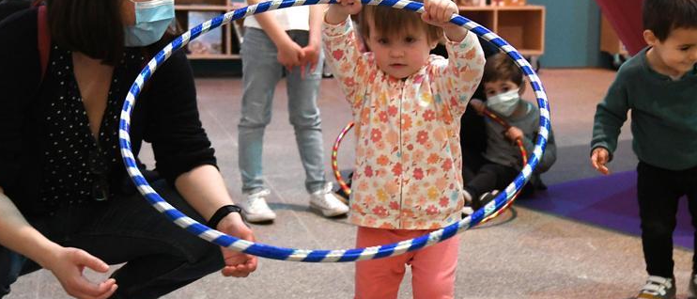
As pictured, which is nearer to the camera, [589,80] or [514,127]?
[514,127]

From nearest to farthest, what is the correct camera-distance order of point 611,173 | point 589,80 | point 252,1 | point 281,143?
point 252,1
point 611,173
point 281,143
point 589,80

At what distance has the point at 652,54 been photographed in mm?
2775

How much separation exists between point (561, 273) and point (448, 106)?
110 centimetres

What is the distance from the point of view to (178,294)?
2.87 meters

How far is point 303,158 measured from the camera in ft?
12.9

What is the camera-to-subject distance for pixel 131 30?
216cm

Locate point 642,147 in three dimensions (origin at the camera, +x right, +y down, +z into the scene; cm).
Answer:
(78, -1, 282)

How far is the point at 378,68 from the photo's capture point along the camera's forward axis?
223 centimetres

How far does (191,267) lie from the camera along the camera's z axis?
231cm

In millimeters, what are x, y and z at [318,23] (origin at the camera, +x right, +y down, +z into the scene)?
(-100, -426, 3672)

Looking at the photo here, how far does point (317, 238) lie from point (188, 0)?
4.95m

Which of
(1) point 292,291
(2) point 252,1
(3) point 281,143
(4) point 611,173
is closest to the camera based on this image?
(1) point 292,291

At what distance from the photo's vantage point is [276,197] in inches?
162

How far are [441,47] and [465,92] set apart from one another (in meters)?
2.10

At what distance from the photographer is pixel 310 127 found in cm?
389

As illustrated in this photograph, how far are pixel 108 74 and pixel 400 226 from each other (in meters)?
0.69

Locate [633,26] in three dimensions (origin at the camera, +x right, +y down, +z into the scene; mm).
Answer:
(1119, -481, 4187)

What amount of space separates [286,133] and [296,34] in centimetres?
176

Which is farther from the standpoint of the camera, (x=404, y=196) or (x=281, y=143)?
(x=281, y=143)

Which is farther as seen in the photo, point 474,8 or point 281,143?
point 474,8

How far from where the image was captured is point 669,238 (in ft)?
9.21

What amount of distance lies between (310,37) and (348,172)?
0.96 m
